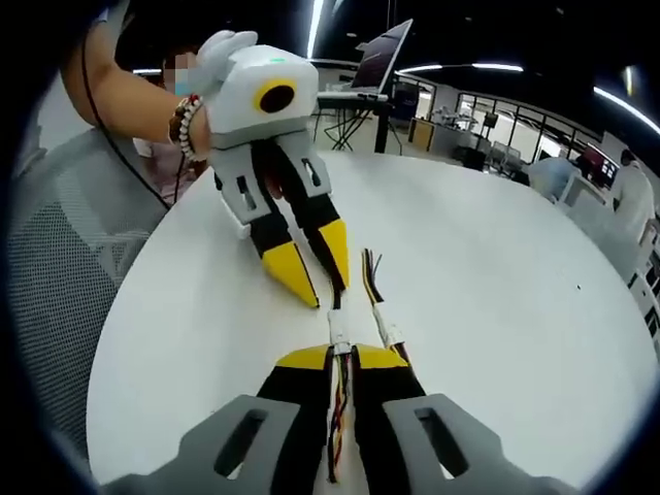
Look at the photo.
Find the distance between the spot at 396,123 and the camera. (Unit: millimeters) That's 4841 millimeters.
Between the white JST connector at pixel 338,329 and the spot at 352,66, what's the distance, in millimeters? Close to 6580 millimeters.
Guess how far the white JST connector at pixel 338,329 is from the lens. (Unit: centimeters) 14 centimeters or so.
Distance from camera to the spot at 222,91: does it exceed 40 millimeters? yes
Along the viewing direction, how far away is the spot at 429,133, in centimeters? It's about 401 centimeters away.
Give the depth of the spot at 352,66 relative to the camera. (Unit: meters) I'd say 4.31 meters.
